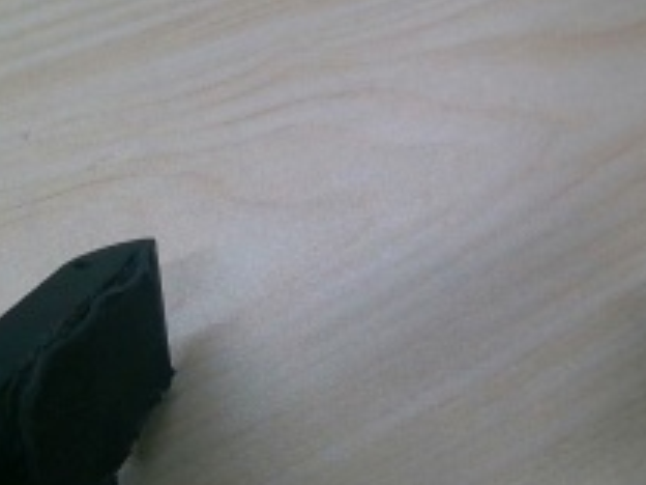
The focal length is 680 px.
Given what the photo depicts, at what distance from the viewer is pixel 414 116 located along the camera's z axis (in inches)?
4.86

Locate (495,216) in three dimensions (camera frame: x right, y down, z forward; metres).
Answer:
(0.029, -0.004, 0.112)

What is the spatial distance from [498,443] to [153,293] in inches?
2.06

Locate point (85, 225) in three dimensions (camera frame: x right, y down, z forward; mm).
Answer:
(-40, -3, 119)

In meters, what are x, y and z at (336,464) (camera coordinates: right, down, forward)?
(0.002, 0.032, 0.096)

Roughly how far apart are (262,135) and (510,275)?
0.168 ft

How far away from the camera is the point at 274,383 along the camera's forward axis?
0.103 m

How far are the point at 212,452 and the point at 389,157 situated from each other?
0.188 ft

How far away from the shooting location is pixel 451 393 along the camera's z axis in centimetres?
9.9

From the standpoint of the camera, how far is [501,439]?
95 mm

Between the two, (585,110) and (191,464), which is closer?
(191,464)

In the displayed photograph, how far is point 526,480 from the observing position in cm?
9.2

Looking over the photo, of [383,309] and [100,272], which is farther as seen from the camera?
[383,309]

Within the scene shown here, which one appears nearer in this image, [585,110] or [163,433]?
[163,433]

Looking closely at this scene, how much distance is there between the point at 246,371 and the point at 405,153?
0.047m

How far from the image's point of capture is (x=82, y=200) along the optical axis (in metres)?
0.121

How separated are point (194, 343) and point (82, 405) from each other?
0.119 feet

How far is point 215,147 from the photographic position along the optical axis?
12.4cm

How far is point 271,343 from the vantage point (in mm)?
106

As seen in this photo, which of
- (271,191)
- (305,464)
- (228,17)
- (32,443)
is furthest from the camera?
(228,17)

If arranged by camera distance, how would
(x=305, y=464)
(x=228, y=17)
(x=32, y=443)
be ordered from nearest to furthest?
(x=32, y=443) → (x=305, y=464) → (x=228, y=17)

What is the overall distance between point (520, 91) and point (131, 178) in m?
0.073

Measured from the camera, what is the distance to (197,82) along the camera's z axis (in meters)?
0.132
